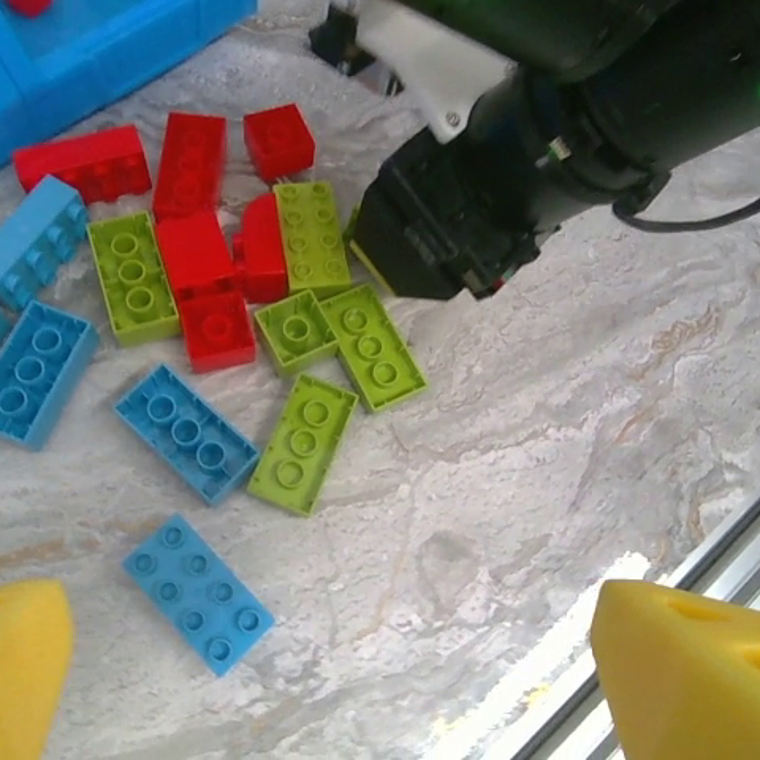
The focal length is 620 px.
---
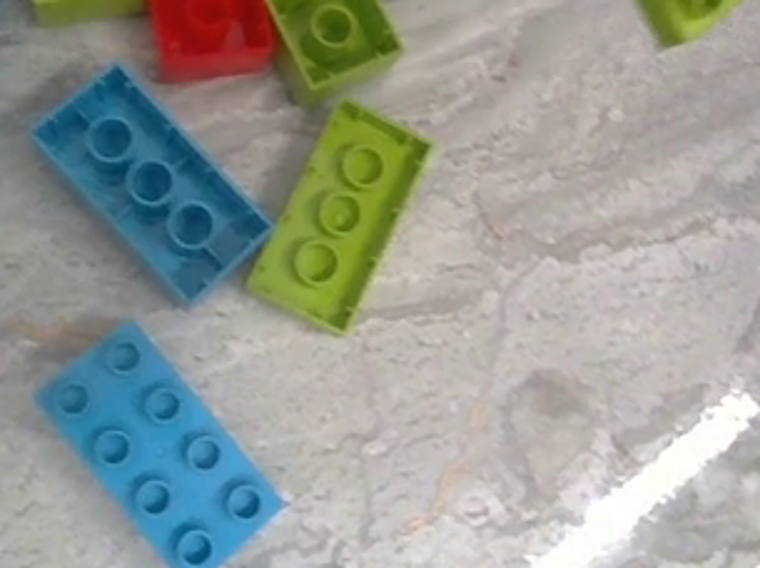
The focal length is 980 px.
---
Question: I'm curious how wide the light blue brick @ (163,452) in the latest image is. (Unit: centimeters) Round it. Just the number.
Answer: 3

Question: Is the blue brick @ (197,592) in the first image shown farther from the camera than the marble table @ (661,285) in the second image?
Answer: no

